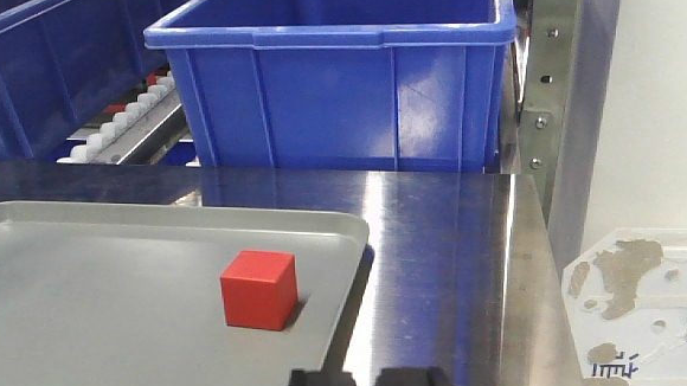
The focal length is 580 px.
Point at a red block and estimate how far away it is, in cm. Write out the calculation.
Location: (257, 289)
Endpoints: (259, 251), (259, 328)
Size in the image = 328 - 251 = 77 px
Real size ≈ 4.7 cm
Distance from the camera = focal length × real size / size in the image = 580 × 4.7 / 77 = 35.4 cm
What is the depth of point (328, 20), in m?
0.936
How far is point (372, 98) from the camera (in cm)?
57.4
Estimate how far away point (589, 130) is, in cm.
76.3
